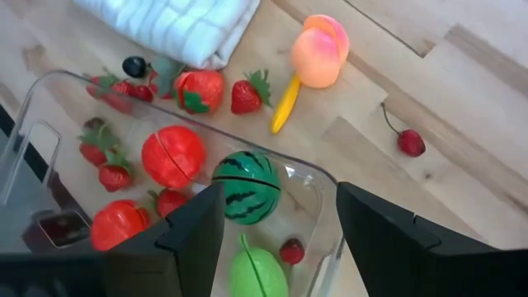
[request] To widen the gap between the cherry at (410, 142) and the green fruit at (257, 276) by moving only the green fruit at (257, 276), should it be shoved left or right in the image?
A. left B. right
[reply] A.
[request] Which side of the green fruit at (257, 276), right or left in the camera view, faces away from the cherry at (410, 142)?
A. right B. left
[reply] B.
